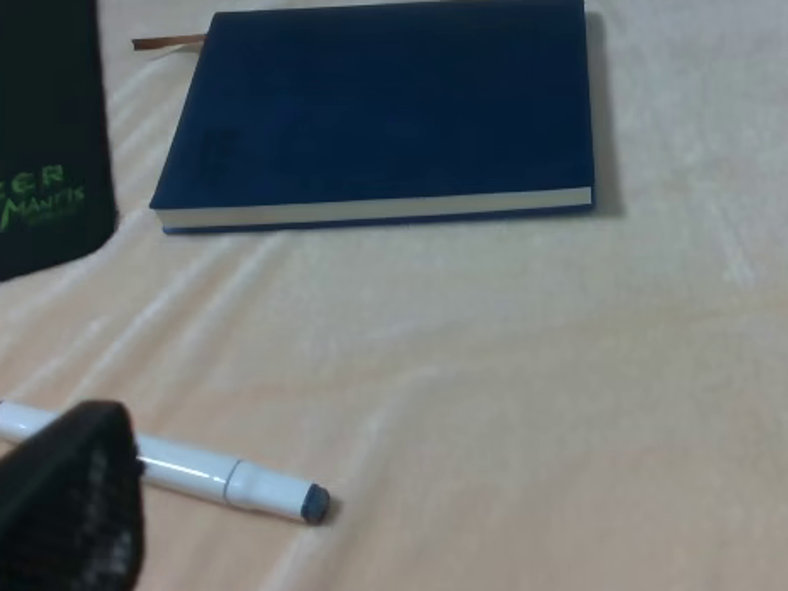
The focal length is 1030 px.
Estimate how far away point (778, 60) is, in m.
0.552
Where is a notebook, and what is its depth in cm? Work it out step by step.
Location: (428, 111)
Endpoints: (179, 124), (588, 102)
Span in the image = sqrt((588 - 179)^2 + (124 - 102)^2) = 410 px
Actual span ≈ 20.8 cm
Depth = focal length * actual span / span in the image = 1030 * 20.8 / 410 = 52.3 cm
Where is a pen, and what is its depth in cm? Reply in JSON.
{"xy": [219, 478], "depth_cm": 39.2}
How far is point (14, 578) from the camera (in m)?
0.100
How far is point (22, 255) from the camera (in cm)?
49.9
